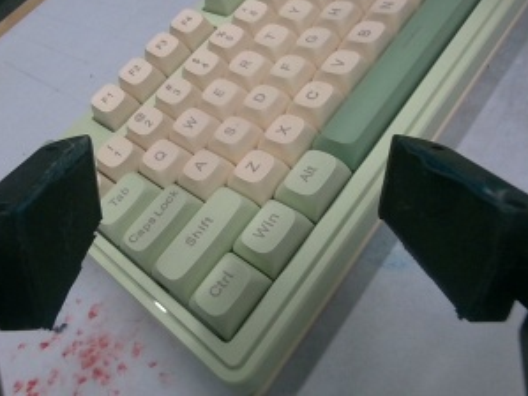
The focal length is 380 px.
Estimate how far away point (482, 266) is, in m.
0.071
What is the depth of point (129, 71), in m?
0.184
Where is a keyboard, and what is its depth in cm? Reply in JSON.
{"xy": [313, 64], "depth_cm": 16.1}
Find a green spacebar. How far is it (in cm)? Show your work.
Pixel: (354, 128)
Edges: (389, 48), (424, 74)
Size in the image = √((424 − 389)² + (74 − 48)²) = 44 px
Real size ≈ 1.7 cm
Depth = focal length × real size / size in the image = 380 × 1.7 / 44 = 14.7 cm
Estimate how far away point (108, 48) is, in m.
0.285
